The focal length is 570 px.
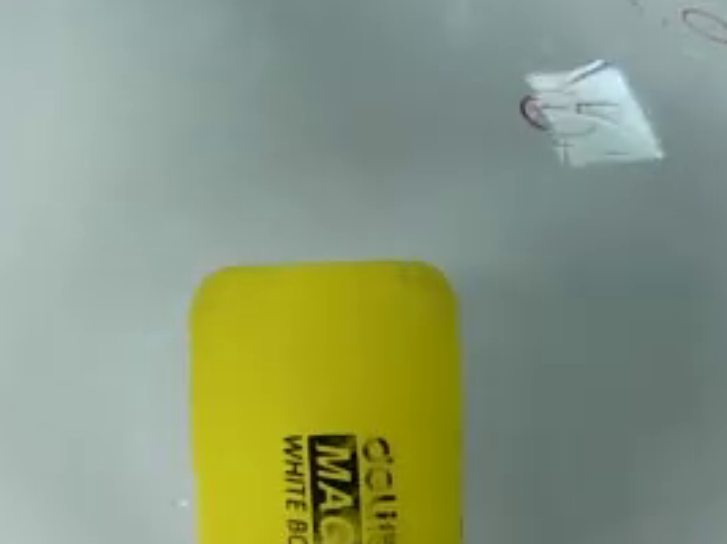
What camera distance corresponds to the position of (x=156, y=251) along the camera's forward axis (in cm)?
21.1

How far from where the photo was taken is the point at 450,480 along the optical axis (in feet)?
0.284

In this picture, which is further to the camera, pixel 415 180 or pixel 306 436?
pixel 415 180

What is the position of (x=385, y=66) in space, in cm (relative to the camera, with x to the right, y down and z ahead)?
(1.0, -9.4, 24.9)

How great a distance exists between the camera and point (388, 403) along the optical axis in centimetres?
8.9

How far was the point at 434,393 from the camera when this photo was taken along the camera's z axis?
0.090m

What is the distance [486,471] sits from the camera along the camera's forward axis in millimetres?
179

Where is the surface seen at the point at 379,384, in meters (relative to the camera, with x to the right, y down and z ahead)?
(0.003, 0.018, 0.090)

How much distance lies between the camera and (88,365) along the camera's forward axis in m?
0.192

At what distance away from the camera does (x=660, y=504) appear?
17.4cm

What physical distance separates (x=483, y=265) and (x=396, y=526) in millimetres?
139

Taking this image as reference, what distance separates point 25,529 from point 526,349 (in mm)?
194

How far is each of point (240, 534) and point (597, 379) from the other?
152 mm

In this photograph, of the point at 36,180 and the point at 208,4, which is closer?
the point at 36,180

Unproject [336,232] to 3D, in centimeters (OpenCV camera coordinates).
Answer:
(-1.0, -1.5, 21.4)

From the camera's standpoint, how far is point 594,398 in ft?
0.622

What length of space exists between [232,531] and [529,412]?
0.432 ft

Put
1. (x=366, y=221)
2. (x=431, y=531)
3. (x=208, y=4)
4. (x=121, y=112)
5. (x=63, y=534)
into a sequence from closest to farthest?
1. (x=431, y=531)
2. (x=63, y=534)
3. (x=366, y=221)
4. (x=121, y=112)
5. (x=208, y=4)

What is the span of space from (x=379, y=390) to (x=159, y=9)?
0.266 m

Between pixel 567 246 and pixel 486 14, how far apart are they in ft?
0.436

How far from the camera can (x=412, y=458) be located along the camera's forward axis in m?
0.087

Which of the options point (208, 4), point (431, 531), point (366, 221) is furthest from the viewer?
point (208, 4)

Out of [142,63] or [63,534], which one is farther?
[142,63]
